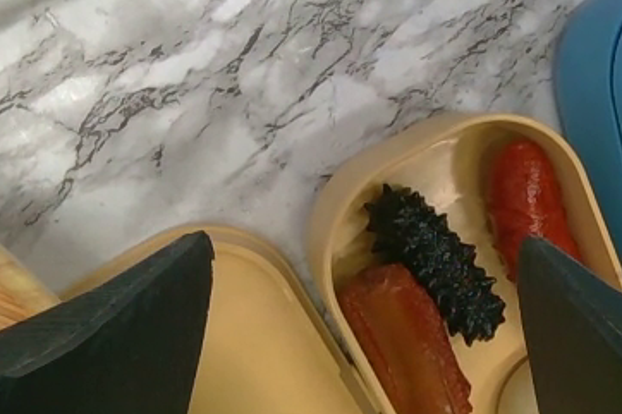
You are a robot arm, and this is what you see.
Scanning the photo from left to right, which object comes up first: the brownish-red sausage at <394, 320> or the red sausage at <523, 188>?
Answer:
the brownish-red sausage
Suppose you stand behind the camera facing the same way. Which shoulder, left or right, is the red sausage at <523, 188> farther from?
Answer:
left
